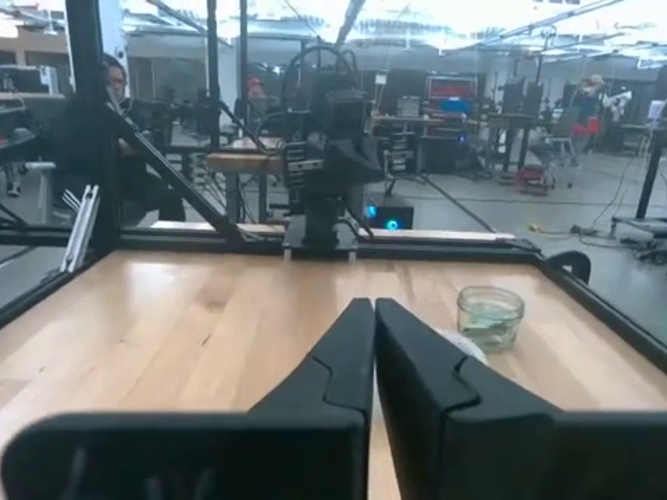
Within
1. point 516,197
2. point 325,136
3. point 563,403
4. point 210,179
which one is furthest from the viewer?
point 516,197

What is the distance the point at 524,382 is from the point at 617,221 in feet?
13.585

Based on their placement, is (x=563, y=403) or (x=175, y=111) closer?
(x=563, y=403)

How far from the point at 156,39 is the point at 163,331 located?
4048mm

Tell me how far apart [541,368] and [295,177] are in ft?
1.161

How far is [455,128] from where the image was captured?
16.360 feet

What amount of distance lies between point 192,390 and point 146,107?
2.008 metres

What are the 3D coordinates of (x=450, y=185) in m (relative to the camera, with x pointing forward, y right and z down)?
(5.020, 1.305, -0.719)

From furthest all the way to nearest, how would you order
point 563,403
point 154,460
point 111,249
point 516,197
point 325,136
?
point 516,197 > point 111,249 > point 325,136 > point 563,403 > point 154,460

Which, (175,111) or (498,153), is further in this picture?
(498,153)

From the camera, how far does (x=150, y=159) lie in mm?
720

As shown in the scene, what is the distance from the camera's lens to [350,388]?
6.3 centimetres

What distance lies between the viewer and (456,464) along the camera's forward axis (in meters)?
0.061

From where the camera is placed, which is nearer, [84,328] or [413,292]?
[84,328]

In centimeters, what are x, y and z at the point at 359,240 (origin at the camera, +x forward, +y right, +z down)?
(79.2, 4.5, -1.6)

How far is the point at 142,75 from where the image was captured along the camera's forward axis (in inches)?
152.80

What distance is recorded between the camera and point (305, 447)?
34mm

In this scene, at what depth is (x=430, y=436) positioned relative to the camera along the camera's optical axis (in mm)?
71

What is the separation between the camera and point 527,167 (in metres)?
4.951

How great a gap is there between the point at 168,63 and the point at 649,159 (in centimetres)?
407.6

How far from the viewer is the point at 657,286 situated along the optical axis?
2.990m

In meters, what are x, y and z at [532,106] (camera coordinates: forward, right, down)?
(4.971, 2.207, -1.592)

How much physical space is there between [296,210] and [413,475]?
0.774 m
